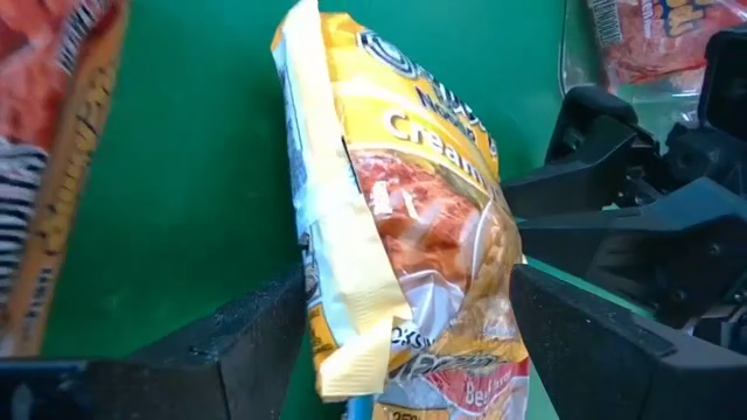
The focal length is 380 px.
Which way, up or down in its own camera frame, should the end effector shift to point directly at the yellow Maruchan noodle packet @ [409, 235]? Up.
How far left or right of the fingertips is the yellow Maruchan noodle packet @ [409, 235]? In m, please. 0.002 metres left.
